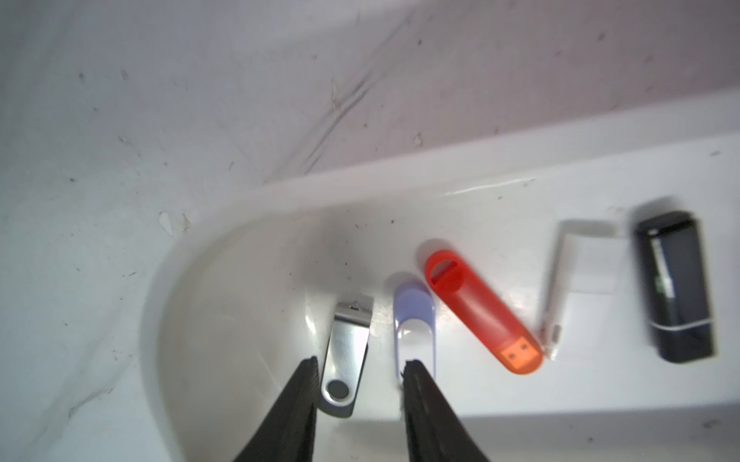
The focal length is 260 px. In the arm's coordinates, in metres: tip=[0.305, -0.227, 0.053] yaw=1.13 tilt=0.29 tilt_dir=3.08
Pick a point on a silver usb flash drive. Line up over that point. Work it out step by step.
Silver usb flash drive: pixel (347, 352)
Going straight down, the gripper lands at: (372, 329)
Gap right in the picture: about -0.012 m
Gap up in the picture: about -0.011 m
Picture right, in the arm's axes = (cos(yaw), sin(yaw)) = (cos(1.13), sin(1.13)) = (0.427, 0.904)
Picture up, in the arm's axes = (-sin(yaw), cos(yaw)) = (-0.904, 0.427)
Move = gap right * picture right + gap up * picture up = -0.012 * (0.427, 0.904) + (-0.011) * (-0.904, 0.427) = (0.005, -0.016) m
New position = tip + move = (0.305, -0.227) + (0.005, -0.016) = (0.310, -0.243) m
Distance to move = sqrt(0.005^2 + (-0.016)^2) = 0.017 m
Lined up before moving (within 0.02 m)? 0.017 < 0.02, so yes
